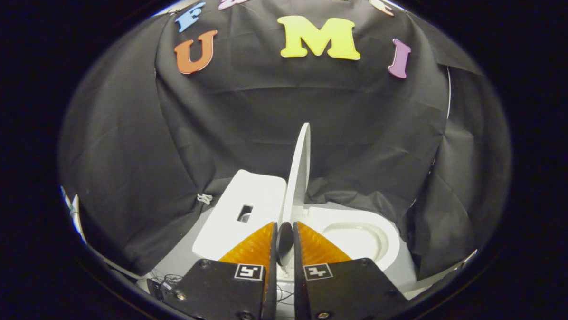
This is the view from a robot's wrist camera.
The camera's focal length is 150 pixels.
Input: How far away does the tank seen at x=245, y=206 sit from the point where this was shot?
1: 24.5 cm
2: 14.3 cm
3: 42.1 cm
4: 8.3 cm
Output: 3
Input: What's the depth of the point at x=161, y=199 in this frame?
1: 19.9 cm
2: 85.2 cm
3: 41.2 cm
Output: 2
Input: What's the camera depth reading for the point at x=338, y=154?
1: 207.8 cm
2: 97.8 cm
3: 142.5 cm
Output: 2
